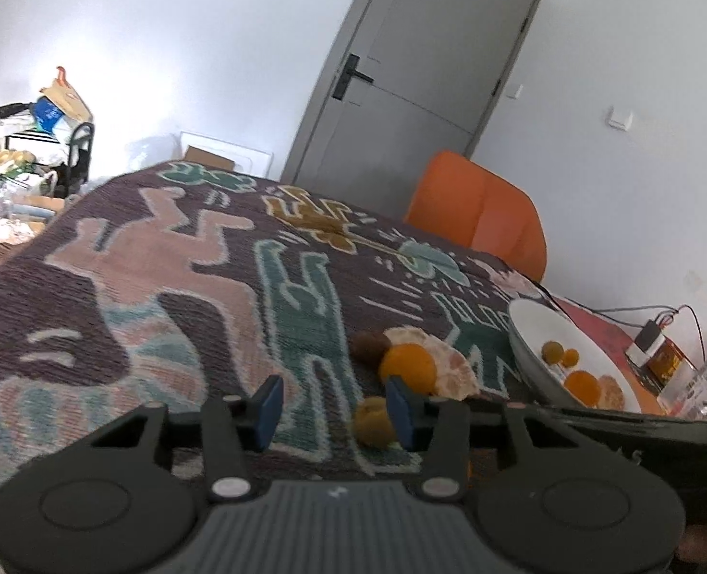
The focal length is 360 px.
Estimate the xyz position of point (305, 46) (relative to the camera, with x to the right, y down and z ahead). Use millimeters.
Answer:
(-203, -1099, 1346)

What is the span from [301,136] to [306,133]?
2.9 cm

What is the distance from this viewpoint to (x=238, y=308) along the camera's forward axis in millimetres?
231

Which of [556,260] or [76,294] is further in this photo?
[556,260]

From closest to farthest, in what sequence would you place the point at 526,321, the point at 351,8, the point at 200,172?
the point at 526,321, the point at 200,172, the point at 351,8

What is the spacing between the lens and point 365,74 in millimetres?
1466

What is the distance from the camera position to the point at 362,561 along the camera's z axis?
0.041 metres

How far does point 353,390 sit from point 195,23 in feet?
5.679

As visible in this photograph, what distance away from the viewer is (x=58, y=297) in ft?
0.527

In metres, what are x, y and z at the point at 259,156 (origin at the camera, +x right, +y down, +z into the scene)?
(-0.439, -0.619, 1.568)

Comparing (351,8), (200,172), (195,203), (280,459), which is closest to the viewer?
(280,459)

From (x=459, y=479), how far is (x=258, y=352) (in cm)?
16.6

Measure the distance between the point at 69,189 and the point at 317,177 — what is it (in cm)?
122.6

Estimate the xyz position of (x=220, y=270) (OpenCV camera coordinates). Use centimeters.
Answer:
(-10.1, -1.3, 25.8)

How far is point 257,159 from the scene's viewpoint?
5.155 ft

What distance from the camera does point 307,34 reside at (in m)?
1.316

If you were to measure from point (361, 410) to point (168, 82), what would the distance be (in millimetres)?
1725

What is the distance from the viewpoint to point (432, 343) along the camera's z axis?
0.268 m

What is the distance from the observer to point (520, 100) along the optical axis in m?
1.451

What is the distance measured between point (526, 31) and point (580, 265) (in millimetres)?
1365

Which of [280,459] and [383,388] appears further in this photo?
[383,388]

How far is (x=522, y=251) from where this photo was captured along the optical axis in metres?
0.925

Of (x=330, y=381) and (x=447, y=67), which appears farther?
(x=447, y=67)
